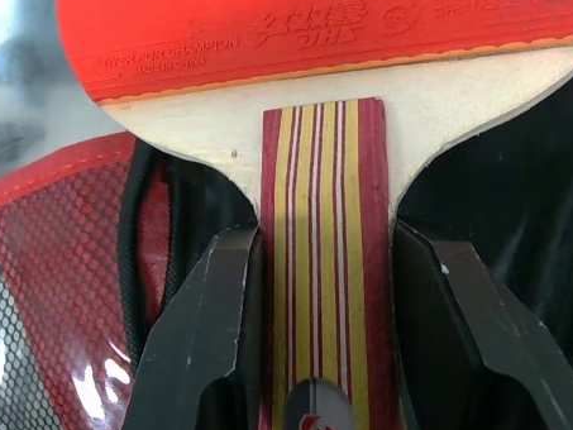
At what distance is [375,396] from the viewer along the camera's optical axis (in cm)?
8.1

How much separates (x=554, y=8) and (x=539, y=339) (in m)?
0.06

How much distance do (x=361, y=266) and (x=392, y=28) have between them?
0.05 m

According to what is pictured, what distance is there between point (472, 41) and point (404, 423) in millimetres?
70

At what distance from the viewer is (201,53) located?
0.11 meters

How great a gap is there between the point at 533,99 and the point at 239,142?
0.06m

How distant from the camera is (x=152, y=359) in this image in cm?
6.2

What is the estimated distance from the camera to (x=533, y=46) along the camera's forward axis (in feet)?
0.31

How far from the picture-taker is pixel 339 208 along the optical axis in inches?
3.41

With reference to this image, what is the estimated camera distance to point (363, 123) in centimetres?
9.4

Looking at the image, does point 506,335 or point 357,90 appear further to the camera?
point 357,90

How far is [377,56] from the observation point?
100 mm

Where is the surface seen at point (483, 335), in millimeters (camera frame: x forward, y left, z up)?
(64, -24, -15)

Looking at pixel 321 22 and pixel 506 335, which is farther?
pixel 321 22

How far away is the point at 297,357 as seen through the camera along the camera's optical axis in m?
0.08

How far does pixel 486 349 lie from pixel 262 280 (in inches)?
1.47

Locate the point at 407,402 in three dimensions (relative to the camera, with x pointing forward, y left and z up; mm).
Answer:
(84, -20, -30)

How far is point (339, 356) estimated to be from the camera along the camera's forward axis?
8.2cm

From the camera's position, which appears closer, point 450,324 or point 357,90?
point 450,324

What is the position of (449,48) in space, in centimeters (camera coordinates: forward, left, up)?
(9.7, -3.2, 3.2)
